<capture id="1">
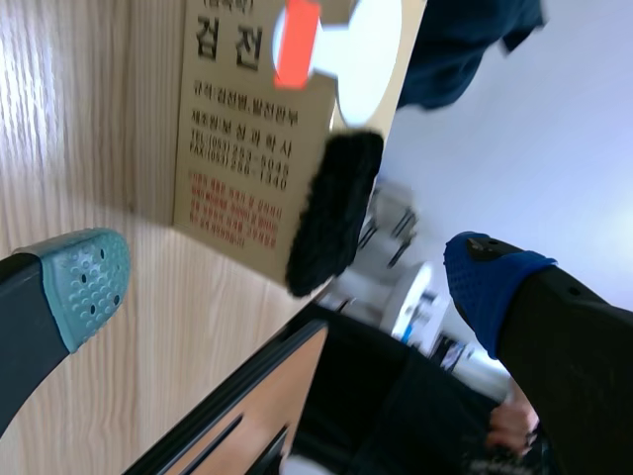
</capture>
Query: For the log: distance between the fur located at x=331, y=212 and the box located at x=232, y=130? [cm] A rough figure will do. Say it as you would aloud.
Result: Seven centimetres
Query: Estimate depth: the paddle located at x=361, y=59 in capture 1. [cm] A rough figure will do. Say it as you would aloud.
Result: Nineteen centimetres
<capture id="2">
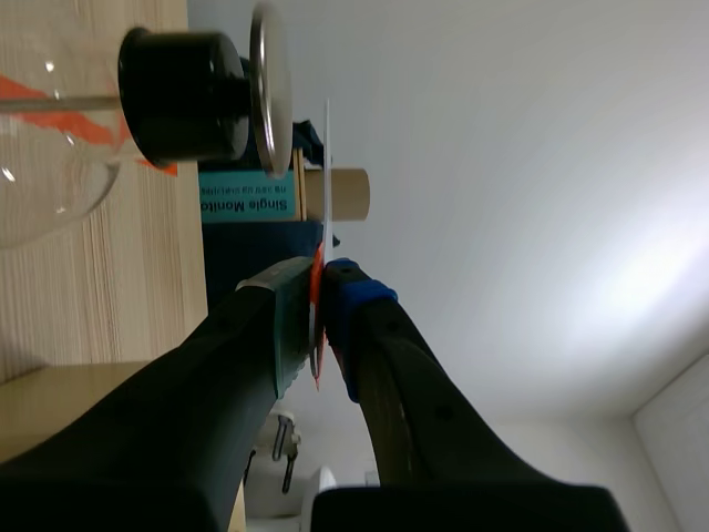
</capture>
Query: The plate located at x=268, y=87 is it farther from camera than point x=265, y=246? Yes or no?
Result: No
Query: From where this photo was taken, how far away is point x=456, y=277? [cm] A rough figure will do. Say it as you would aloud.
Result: One hundred forty-eight centimetres
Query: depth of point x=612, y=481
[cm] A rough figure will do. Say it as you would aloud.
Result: Two hundred twenty centimetres
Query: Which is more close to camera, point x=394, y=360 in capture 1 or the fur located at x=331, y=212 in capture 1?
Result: The fur located at x=331, y=212 in capture 1
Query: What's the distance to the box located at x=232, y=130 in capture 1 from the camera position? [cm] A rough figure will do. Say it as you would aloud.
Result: Twenty-two centimetres
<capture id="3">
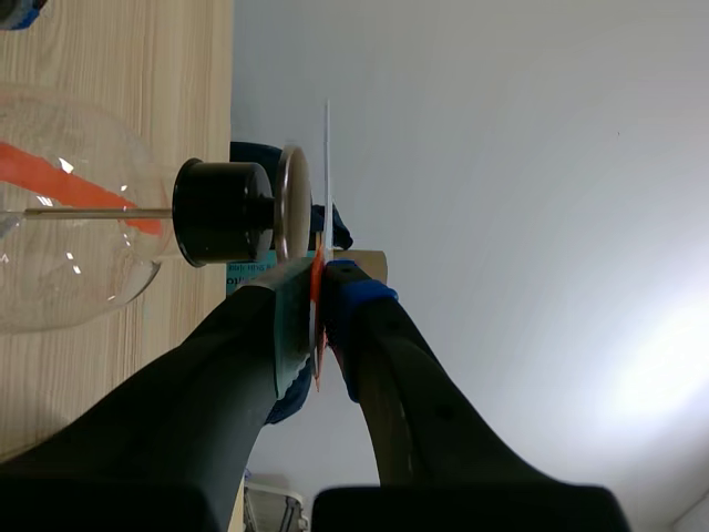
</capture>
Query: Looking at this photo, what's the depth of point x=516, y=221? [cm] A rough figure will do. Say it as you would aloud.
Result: One hundred fourteen centimetres
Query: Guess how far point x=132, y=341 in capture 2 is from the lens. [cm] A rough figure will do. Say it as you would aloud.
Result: Thirty-three centimetres
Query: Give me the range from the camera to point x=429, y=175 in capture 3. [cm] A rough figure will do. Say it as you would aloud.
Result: One hundred seven centimetres
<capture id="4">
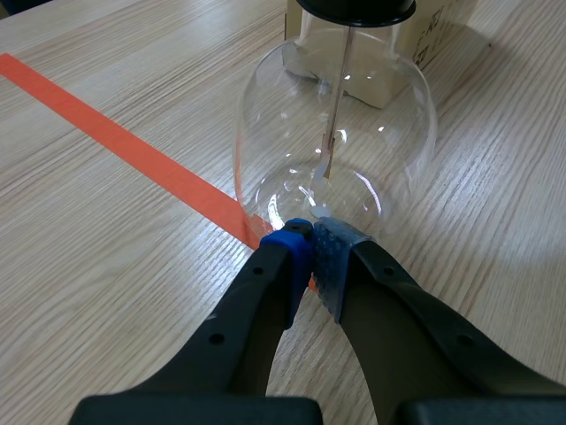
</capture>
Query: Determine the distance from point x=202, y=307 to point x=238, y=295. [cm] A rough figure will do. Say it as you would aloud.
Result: Nine centimetres
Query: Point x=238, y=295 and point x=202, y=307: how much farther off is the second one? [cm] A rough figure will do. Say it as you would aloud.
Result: Eight centimetres
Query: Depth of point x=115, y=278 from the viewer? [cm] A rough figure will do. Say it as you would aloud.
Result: Eighteen centimetres
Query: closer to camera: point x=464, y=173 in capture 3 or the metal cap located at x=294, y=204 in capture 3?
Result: The metal cap located at x=294, y=204 in capture 3
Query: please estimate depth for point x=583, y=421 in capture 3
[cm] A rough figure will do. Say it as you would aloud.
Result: One hundred sixty-three centimetres
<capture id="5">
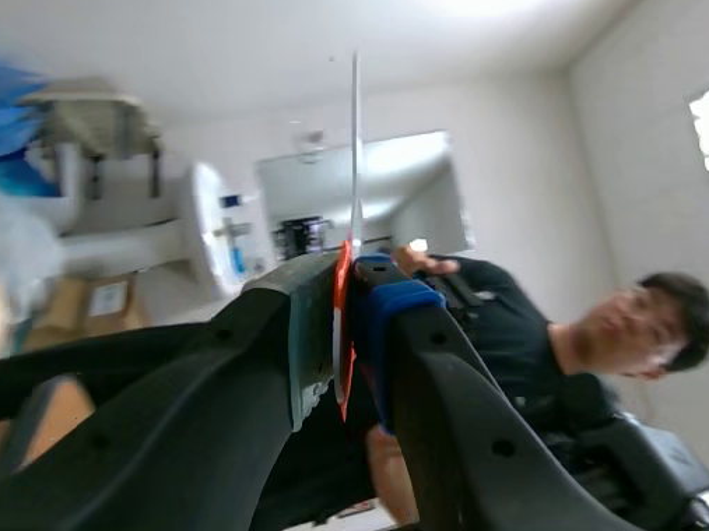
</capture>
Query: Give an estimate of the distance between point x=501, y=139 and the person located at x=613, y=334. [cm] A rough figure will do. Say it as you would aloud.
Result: One hundred seventy-one centimetres
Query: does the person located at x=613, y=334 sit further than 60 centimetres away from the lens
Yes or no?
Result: Yes
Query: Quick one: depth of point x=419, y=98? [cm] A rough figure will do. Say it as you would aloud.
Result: Two hundred forty-six centimetres
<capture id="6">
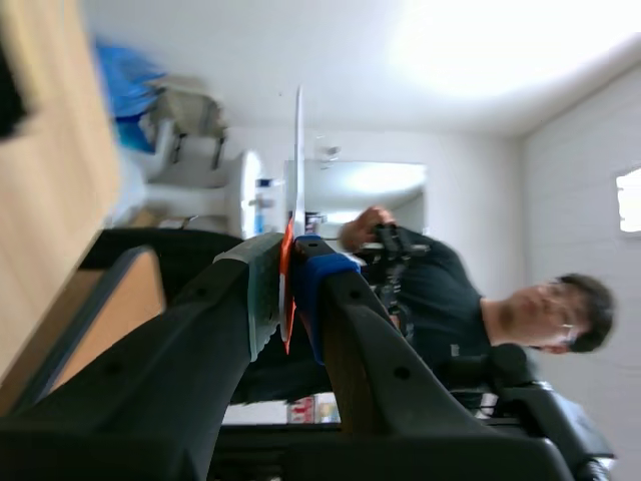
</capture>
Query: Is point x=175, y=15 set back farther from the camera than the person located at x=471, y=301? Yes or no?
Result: Yes
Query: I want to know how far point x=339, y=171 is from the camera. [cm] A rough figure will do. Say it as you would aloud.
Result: Two hundred fifty-three centimetres
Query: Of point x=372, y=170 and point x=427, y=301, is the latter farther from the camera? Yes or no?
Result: No
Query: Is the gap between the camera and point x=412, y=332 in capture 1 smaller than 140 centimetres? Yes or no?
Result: No
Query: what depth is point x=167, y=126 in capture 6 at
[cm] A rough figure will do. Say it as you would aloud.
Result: Two hundred ten centimetres
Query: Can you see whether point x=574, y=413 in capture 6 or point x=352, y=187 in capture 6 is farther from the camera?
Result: Point x=352, y=187 in capture 6
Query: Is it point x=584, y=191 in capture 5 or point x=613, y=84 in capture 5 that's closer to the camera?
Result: Point x=613, y=84 in capture 5
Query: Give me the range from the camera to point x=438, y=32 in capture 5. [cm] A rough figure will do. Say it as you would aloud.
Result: One hundred ninety-six centimetres
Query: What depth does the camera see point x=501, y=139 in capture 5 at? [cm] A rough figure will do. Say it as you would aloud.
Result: Two hundred forty-six centimetres
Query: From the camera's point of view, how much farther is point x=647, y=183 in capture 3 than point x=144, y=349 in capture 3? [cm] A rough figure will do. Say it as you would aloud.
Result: Seventy-three centimetres
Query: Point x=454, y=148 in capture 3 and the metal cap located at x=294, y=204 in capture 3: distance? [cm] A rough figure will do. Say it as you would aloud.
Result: Ninety-five centimetres
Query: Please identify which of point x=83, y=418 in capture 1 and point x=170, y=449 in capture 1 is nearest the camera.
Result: Point x=83, y=418 in capture 1
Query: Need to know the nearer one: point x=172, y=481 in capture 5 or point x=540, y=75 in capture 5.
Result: Point x=172, y=481 in capture 5
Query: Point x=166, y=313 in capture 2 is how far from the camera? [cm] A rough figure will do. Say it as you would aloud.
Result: Thirty-nine centimetres
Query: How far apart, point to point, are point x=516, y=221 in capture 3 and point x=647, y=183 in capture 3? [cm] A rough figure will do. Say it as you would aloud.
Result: Thirty-three centimetres
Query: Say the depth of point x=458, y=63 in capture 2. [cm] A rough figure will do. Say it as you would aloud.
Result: Ninety-six centimetres
